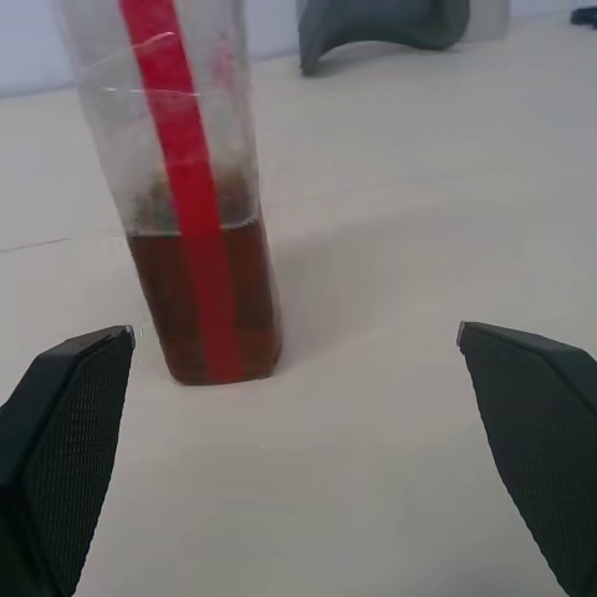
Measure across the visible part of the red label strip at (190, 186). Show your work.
True size ~ 1.4 cm
Endpoints: (172, 191), (215, 181)
Size in the image = sqrt((215 - 172)**2 + (191 - 181)**2) = 44 px
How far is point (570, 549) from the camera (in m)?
0.068
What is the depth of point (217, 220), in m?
0.162
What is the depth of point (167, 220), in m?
0.160
